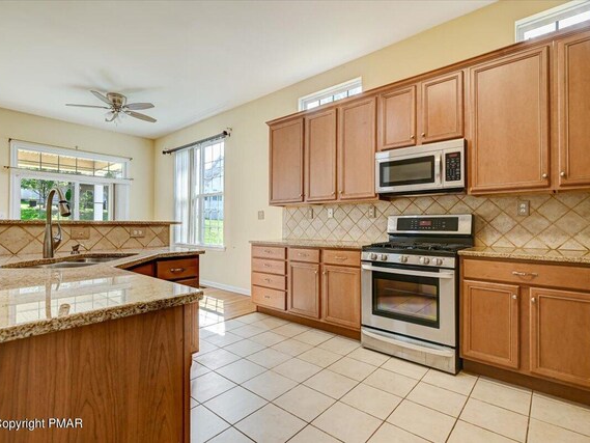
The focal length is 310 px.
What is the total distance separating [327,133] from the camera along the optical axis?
11.2ft

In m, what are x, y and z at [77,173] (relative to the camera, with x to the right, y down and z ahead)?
(-4.07, -0.89, 5.58)

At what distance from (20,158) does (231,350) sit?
5079 mm

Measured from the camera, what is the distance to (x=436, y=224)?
2.86 meters

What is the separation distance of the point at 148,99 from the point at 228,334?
146 inches

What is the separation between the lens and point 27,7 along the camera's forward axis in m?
2.61

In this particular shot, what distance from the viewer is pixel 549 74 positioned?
2.21 meters

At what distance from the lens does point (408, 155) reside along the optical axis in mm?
2801

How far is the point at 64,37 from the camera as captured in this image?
9.97 ft

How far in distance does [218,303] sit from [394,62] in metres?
3.63

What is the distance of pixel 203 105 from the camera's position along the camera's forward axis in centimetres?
491

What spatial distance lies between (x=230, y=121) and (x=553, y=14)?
13.1ft

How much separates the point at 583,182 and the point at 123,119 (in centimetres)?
618

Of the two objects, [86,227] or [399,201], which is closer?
[86,227]

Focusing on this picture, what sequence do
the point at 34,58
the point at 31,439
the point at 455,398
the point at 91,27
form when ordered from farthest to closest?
1. the point at 34,58
2. the point at 91,27
3. the point at 455,398
4. the point at 31,439

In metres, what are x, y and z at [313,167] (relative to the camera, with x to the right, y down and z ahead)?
(0.21, -0.62, 3.53)

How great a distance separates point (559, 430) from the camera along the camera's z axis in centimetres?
174

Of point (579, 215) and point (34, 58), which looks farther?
point (34, 58)

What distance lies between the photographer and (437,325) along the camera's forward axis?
2402 mm

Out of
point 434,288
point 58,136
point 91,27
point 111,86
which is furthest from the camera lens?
point 58,136

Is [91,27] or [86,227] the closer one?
[86,227]

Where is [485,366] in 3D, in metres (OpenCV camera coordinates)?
(1.39, 1.06, 2.31)

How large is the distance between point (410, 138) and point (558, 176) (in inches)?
43.1
